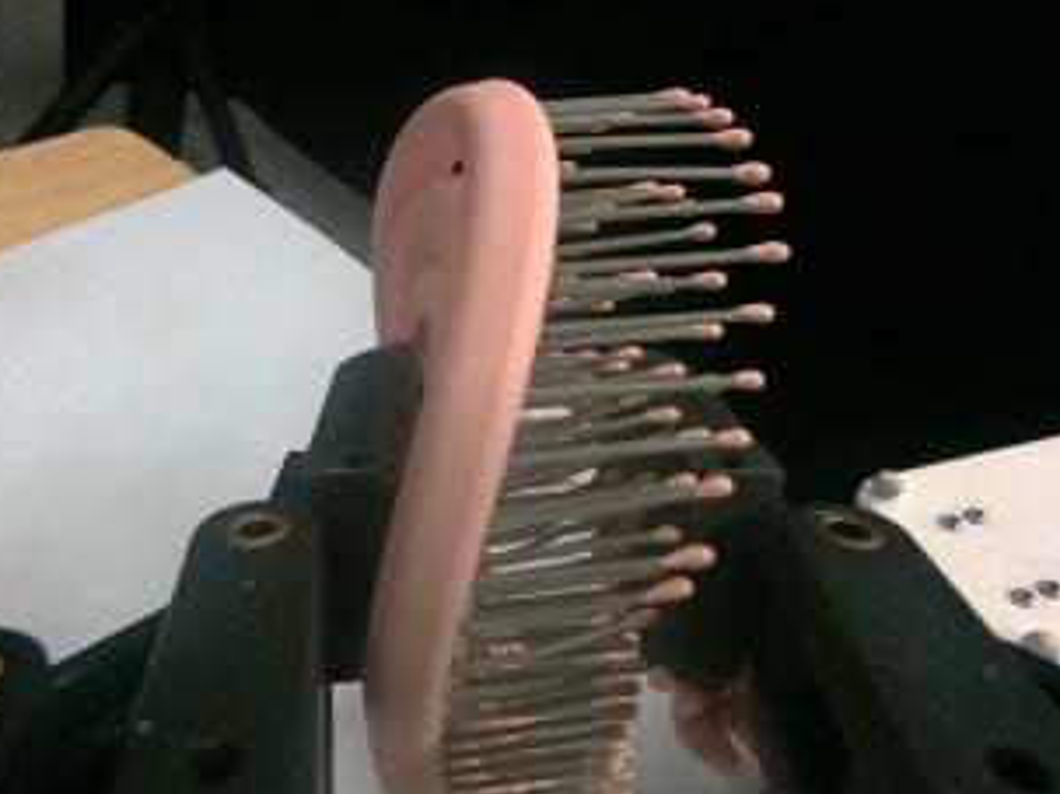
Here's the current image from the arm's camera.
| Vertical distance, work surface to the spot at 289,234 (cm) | 0.0 |
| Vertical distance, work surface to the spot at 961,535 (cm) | 19.9 |
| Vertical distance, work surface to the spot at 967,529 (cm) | 20.0 |
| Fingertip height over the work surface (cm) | 22.0 |
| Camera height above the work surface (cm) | 29.5 |
